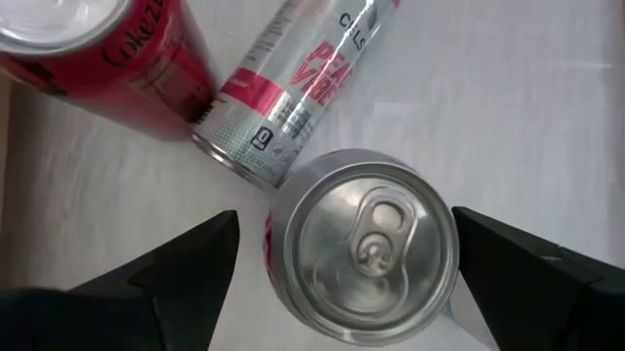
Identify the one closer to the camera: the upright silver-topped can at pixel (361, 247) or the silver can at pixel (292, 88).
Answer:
upright silver-topped can
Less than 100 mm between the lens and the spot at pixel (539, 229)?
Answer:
no
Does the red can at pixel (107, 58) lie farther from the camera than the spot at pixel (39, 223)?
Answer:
no
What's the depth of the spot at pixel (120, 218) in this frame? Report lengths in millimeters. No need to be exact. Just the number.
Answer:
200
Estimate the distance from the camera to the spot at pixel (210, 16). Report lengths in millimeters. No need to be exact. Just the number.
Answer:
217
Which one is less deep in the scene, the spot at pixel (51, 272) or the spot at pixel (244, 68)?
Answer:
spot at pixel (244, 68)
